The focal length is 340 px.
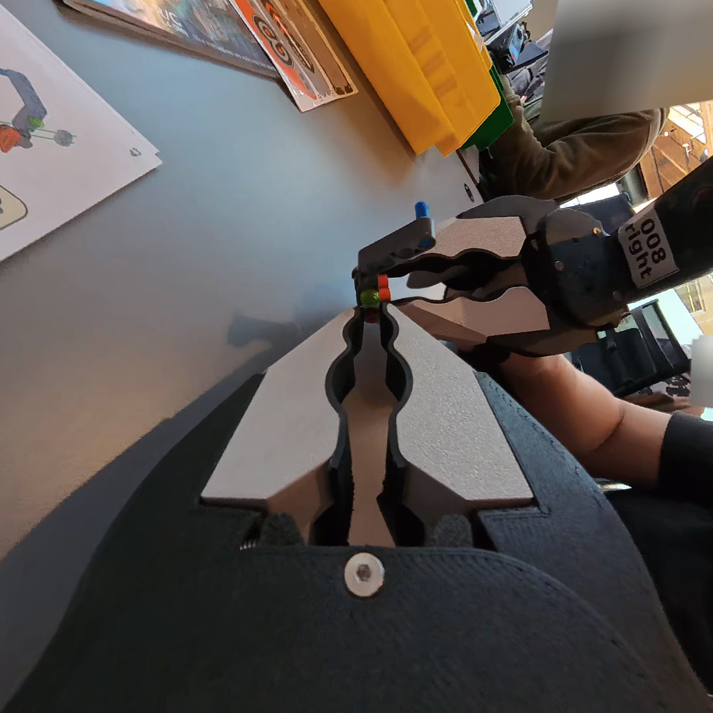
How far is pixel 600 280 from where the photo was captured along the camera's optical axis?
185 millimetres

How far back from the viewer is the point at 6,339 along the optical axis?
0.090 meters

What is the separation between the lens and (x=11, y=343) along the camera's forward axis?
0.298ft

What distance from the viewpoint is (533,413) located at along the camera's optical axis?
357 millimetres

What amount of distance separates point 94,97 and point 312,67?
0.629 feet

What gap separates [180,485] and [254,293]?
9.9 cm

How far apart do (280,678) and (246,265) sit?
0.142m

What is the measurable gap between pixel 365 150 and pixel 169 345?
258 millimetres

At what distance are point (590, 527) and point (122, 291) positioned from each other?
0.139 m

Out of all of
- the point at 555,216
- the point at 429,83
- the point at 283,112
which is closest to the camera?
the point at 555,216

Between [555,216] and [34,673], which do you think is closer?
[34,673]

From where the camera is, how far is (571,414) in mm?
341

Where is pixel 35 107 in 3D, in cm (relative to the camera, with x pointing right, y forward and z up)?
(-10.1, 10.8, 8.0)

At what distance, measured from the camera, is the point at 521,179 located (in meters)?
0.773

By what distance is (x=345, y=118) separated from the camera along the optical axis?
27.6cm

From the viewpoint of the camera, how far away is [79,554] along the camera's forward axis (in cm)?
9.0

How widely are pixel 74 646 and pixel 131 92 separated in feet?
0.582

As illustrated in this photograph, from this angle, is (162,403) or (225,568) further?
(162,403)

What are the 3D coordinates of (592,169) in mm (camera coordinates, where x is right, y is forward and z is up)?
(540, 716, 430)

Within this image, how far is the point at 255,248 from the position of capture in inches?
6.35

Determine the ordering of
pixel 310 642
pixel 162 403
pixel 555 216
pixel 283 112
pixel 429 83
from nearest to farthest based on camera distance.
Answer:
pixel 310 642 < pixel 162 403 < pixel 555 216 < pixel 283 112 < pixel 429 83

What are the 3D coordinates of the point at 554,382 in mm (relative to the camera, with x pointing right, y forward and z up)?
(196, 324, -24)
